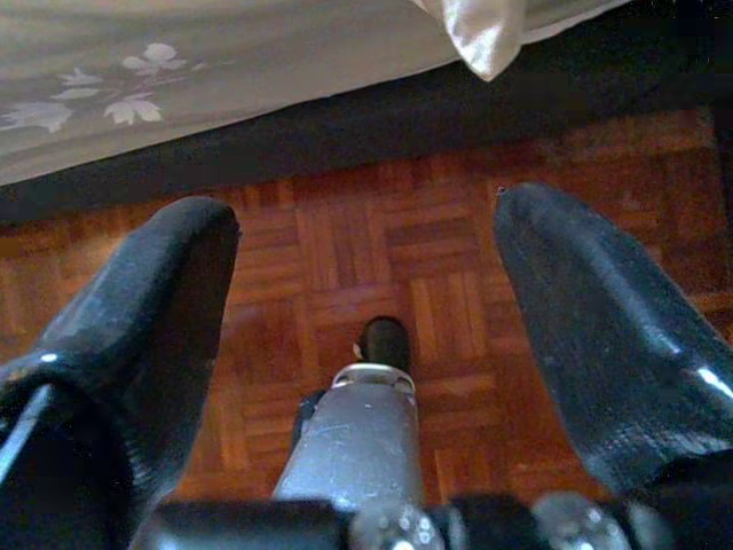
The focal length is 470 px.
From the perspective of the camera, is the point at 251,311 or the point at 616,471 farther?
the point at 251,311

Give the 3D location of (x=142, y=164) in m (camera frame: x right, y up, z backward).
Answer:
(-0.227, 0.108, -0.471)

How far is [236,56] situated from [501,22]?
19.3 centimetres

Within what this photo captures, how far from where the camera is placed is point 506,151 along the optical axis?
25.50 inches

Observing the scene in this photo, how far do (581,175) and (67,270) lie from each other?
772 millimetres

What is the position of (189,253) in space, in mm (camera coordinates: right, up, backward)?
(-26, 2, -70)

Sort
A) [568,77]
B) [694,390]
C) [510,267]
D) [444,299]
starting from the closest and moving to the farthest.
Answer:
[694,390]
[510,267]
[568,77]
[444,299]

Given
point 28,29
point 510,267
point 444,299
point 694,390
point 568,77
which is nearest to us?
point 694,390

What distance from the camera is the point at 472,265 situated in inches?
26.32

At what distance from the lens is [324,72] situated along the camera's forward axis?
0.36 m

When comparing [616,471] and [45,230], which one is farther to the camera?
[45,230]

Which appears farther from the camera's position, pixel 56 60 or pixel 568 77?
pixel 568 77

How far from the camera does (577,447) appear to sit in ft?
0.24

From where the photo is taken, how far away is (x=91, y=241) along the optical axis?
2.276ft

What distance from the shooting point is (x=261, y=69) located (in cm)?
34.0

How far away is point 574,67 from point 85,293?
0.45 meters

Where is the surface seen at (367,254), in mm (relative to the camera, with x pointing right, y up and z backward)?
(3, 22, -676)

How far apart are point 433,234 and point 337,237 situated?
140mm

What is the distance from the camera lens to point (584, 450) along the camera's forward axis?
71 millimetres

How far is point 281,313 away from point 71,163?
341mm

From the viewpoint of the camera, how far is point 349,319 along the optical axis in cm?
68.6

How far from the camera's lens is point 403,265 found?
0.68 metres
